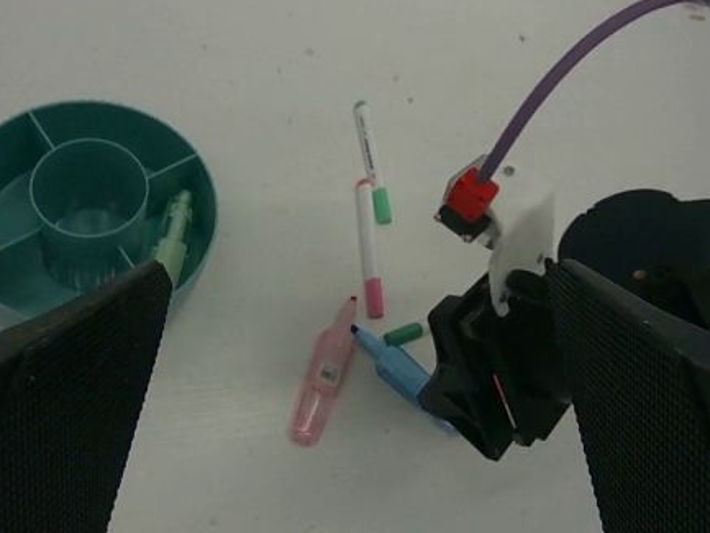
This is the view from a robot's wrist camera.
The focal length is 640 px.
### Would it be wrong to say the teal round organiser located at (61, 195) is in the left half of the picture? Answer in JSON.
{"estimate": "no"}

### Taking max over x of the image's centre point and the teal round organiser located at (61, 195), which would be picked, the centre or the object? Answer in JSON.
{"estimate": "the centre"}

